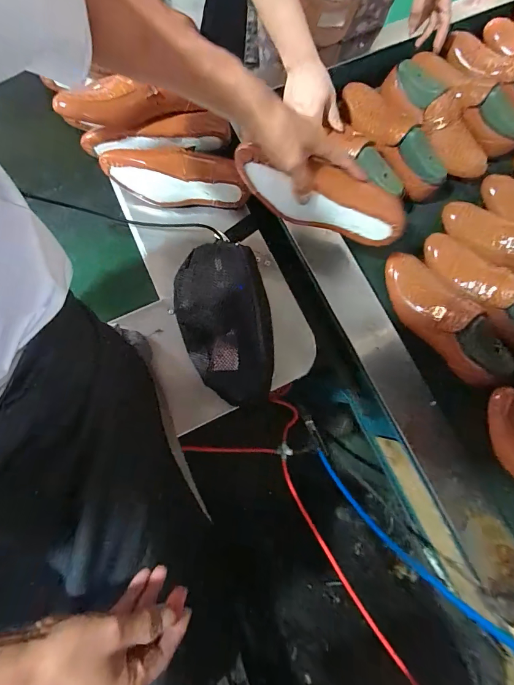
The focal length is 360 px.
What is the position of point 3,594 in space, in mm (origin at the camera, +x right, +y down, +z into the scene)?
(-270, 263, 395)

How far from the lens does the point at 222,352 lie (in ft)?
1.760

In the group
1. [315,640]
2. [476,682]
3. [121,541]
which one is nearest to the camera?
[121,541]

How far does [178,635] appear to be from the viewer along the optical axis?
0.396 m

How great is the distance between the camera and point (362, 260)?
0.677 meters

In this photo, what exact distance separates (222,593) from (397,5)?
1.651m

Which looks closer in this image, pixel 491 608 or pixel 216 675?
pixel 491 608

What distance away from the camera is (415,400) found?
62.6cm

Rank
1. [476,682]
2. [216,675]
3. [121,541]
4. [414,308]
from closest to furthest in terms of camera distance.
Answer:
[121,541]
[414,308]
[476,682]
[216,675]

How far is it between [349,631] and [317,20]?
1.620 meters

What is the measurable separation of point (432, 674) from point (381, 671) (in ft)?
0.922

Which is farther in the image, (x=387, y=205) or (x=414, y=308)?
(x=414, y=308)

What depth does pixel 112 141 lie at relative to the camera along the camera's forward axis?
56.2 centimetres

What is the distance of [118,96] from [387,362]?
602 millimetres

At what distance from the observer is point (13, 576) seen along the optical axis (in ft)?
1.339

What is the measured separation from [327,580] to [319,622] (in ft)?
0.387

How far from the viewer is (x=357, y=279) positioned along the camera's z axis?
63.0 centimetres

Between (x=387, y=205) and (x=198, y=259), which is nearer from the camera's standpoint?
(x=387, y=205)

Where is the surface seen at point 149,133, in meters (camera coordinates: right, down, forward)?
(-0.181, -0.352, 0.560)

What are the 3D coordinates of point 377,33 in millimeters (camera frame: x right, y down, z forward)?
(244, -632, 685)

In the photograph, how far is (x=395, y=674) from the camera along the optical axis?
1.160 meters

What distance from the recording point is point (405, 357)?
613 millimetres

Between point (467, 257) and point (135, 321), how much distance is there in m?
0.596
